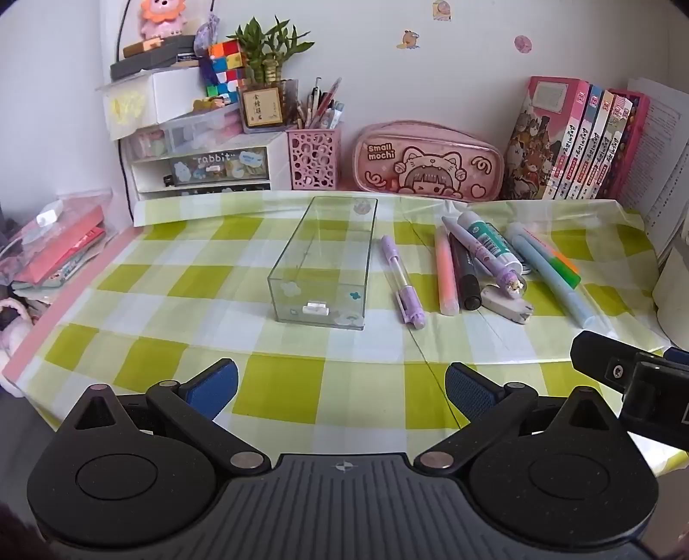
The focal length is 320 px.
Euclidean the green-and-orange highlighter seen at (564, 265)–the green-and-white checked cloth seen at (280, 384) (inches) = 12
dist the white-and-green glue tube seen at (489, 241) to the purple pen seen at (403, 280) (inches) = 4
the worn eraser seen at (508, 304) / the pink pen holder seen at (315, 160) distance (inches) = 14
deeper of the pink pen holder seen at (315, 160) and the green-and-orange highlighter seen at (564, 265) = pink pen holder
